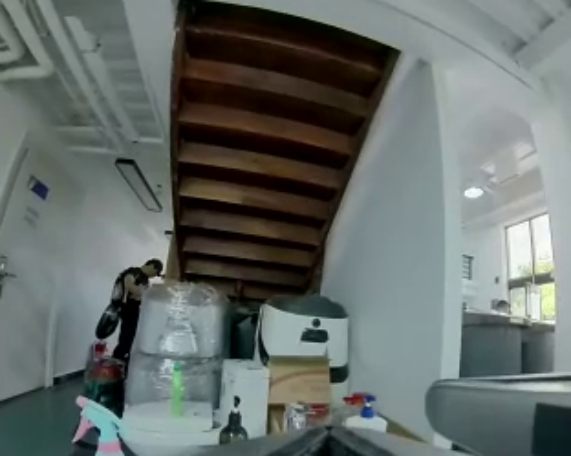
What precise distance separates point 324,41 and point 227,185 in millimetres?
1173

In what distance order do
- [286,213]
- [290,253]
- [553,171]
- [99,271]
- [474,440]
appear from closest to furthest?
[474,440], [553,171], [286,213], [290,253], [99,271]

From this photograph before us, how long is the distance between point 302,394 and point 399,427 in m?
0.478

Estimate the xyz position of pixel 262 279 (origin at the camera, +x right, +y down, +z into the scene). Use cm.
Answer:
(-22.6, 48.5, 263.3)

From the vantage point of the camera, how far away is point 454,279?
37.67 inches

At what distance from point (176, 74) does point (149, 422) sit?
1.798m

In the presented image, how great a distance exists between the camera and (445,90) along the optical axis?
130.6cm

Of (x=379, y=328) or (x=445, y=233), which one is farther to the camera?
(x=379, y=328)

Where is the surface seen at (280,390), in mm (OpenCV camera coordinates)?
(-40, 739, 1123)

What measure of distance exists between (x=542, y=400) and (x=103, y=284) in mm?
4103

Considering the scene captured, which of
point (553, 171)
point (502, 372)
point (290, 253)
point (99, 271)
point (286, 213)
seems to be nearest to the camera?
point (502, 372)

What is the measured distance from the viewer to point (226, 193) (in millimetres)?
2120

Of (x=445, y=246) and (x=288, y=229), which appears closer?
(x=445, y=246)

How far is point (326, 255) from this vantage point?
9.152 ft

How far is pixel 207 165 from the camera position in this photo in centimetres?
195.0

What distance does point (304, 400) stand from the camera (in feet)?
3.653

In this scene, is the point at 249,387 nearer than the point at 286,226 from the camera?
Yes

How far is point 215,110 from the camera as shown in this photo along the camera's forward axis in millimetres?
1814

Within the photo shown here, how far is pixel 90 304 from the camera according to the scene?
2994 mm

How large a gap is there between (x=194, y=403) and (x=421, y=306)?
1.189m

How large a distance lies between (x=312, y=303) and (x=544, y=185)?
1.618m

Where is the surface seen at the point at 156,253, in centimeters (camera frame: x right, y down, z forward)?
(-230.8, 39.0, 483.8)

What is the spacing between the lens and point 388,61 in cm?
151.8
